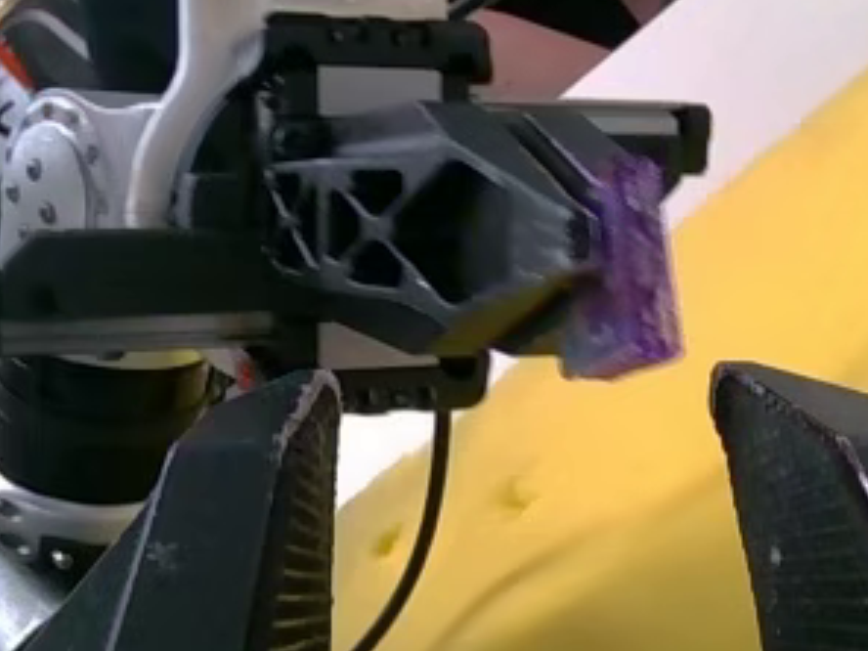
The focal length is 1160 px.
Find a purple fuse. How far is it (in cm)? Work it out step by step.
Position in the image: (623, 324)
Opposite edges: (621, 156), (621, 376)
Apparent size = 376 - 156 = 220 px
Real size ≈ 2.1 cm
Depth = focal length * real size / apparent size = 1160 * 2.1 / 220 = 11.1 cm
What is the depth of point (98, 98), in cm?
27.9
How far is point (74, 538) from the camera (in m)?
0.320
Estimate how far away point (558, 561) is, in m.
0.385
